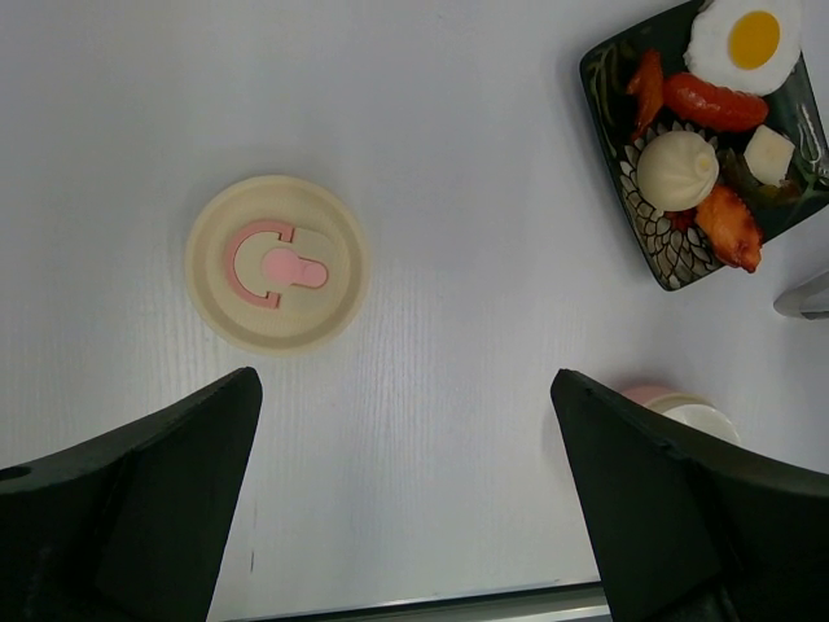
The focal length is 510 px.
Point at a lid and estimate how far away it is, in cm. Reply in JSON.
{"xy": [277, 255], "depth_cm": 32.0}
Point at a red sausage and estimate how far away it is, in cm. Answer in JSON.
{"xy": [720, 109], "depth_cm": 37.2}
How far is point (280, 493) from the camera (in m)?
0.352
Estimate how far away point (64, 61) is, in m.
0.298
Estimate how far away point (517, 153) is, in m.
0.371
